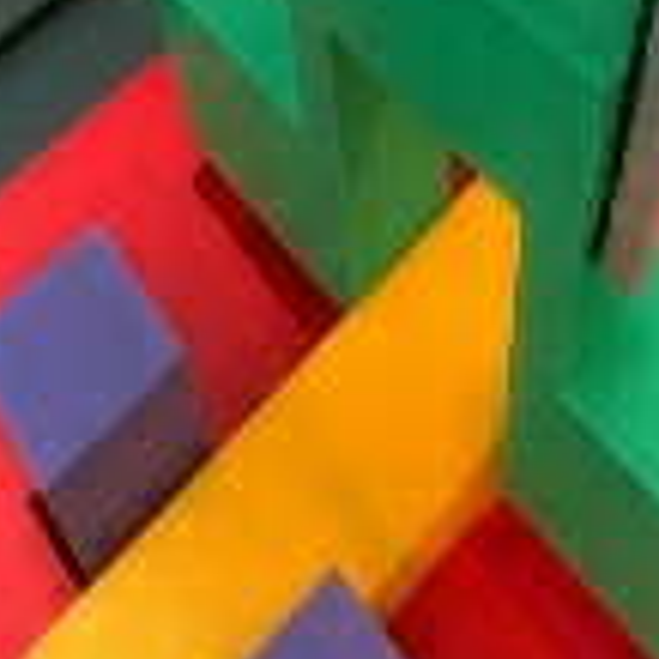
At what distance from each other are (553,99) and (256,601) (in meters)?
0.096

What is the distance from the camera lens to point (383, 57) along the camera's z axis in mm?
146

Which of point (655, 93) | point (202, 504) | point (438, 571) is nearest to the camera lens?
point (655, 93)

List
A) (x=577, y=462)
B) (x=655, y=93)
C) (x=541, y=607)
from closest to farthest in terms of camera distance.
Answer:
1. (x=655, y=93)
2. (x=577, y=462)
3. (x=541, y=607)

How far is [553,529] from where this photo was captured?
189 millimetres

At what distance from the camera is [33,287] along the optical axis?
0.179 meters

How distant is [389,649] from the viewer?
0.144m

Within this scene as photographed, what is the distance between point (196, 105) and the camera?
229mm

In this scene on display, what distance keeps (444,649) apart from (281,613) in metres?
0.043

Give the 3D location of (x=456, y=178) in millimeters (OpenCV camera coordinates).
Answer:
(35, -31, 253)

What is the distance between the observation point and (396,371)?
198mm

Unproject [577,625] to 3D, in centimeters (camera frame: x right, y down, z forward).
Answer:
(6.1, 5.5, 23.1)

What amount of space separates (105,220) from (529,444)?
0.128m

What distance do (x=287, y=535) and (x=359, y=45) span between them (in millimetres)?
73

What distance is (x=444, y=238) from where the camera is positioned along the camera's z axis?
0.689 feet

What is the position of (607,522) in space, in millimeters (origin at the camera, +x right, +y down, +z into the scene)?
(50, 26, 168)

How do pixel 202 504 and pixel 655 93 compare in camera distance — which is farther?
pixel 202 504

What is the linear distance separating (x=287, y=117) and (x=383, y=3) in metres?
0.055

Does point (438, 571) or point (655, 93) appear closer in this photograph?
point (655, 93)

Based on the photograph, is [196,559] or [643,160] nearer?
[643,160]

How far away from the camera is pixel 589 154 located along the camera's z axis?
0.117 m

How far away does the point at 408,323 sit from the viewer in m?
0.202

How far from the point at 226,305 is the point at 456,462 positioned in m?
0.075
